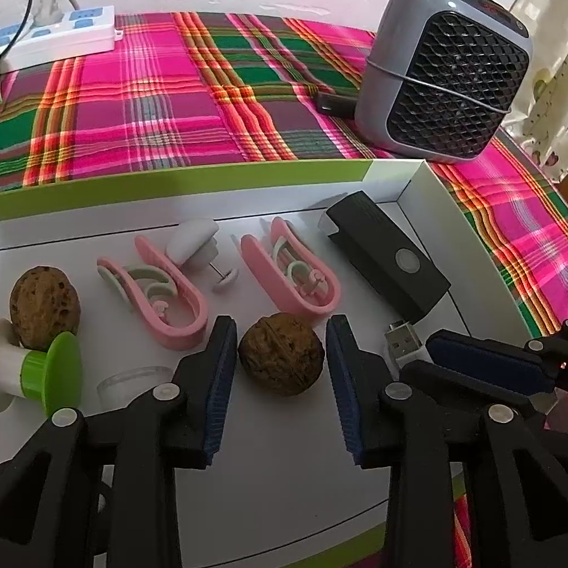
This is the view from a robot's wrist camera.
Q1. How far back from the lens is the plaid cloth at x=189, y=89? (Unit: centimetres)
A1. Approximately 23.0 cm.

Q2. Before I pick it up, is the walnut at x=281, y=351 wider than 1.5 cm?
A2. Yes.

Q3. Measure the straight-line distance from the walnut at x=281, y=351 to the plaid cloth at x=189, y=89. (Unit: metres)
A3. Approximately 0.202 m.

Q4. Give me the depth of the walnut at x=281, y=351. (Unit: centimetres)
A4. Approximately 10.8 cm.

